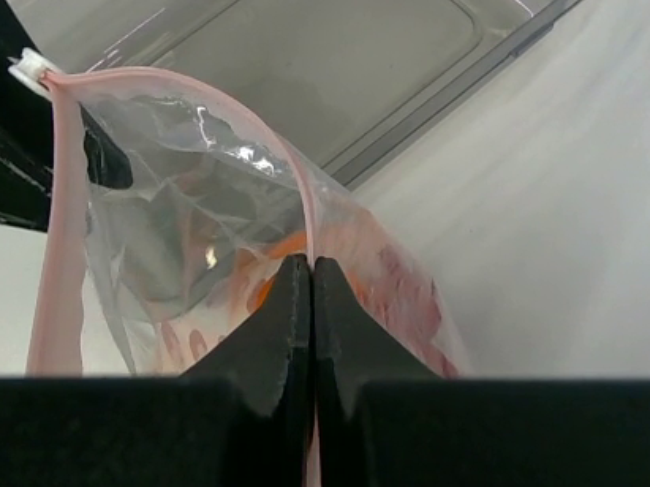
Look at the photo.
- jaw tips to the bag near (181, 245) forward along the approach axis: 3.9 cm
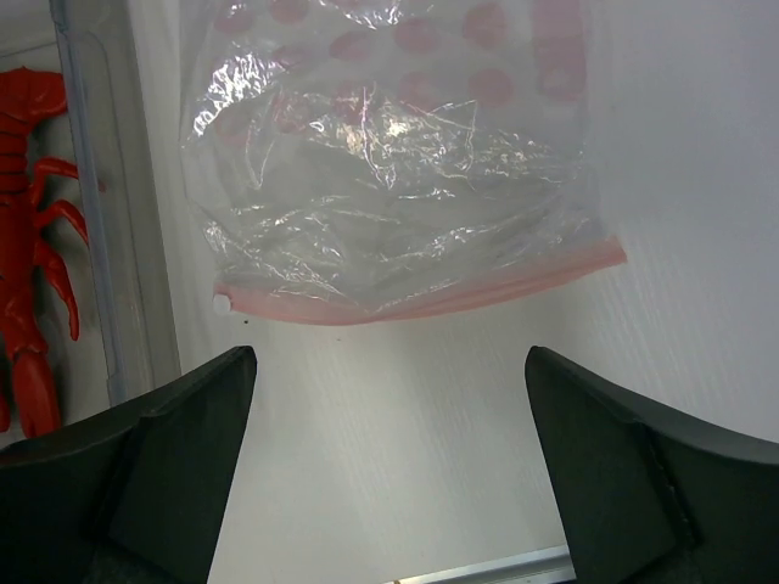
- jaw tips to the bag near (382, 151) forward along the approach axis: 18.6 cm
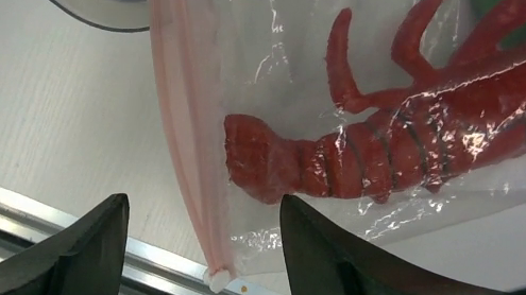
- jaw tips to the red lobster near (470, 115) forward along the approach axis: 4.6 cm
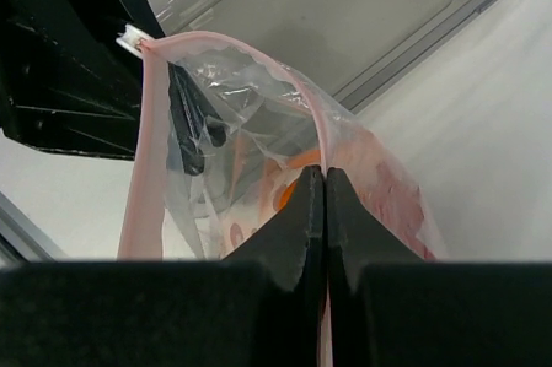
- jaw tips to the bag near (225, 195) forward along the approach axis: 2.7 cm
